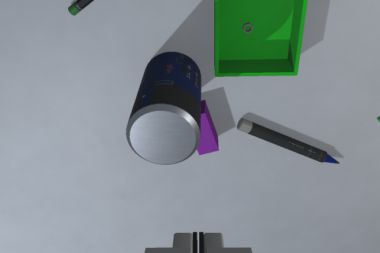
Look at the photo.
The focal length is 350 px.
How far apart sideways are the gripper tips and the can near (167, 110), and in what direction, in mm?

26mm to the left.

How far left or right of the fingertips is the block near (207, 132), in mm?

12mm to the right.

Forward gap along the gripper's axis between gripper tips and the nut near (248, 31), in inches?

Approximately 9.0in.

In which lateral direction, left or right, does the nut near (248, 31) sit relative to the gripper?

Right.

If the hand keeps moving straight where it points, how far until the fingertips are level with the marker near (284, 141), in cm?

Approximately 26.3cm.

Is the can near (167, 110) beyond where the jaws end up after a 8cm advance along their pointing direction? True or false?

True.

